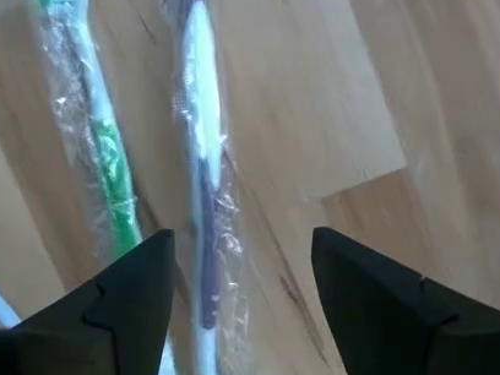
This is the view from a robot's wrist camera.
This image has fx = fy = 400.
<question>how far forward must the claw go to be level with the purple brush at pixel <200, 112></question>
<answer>0.032 metres</answer>
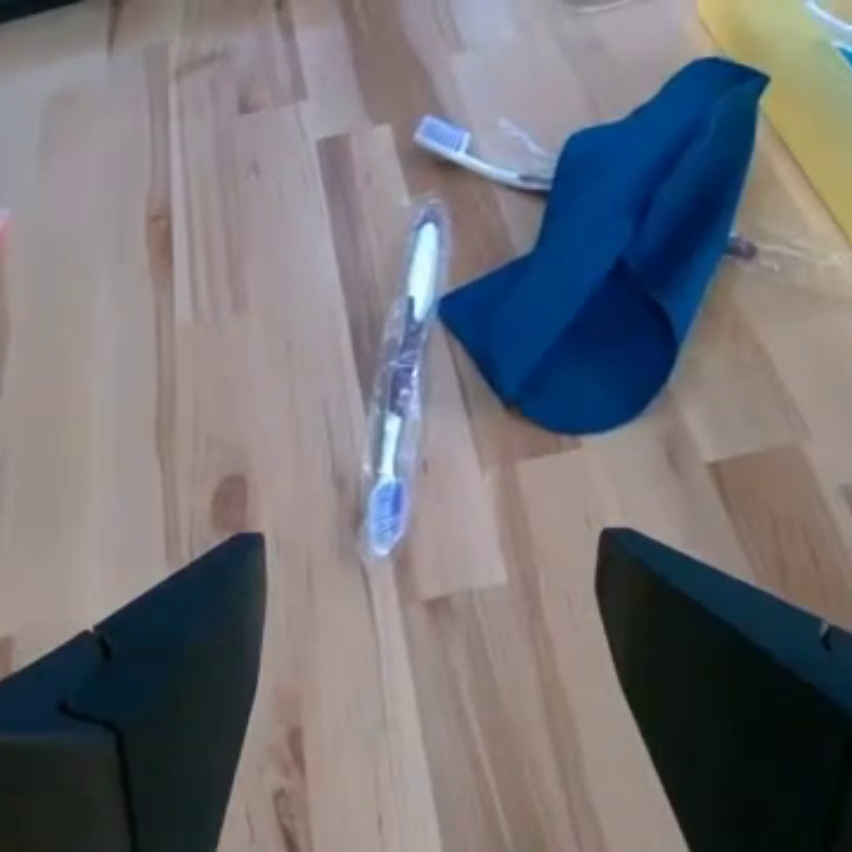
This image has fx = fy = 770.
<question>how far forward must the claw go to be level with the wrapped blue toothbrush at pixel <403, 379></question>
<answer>0.235 metres</answer>
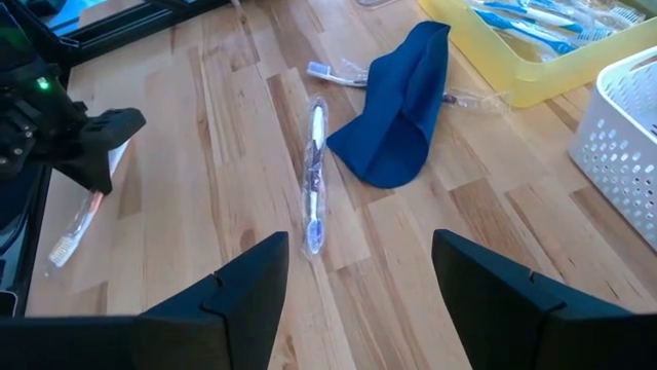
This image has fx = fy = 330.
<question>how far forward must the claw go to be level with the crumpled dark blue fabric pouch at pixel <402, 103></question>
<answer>0.259 metres</answer>
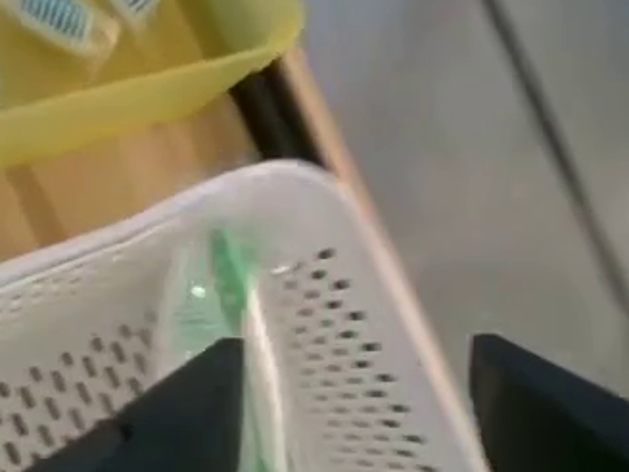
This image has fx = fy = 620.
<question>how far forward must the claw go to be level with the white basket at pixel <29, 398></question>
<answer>0.082 metres</answer>
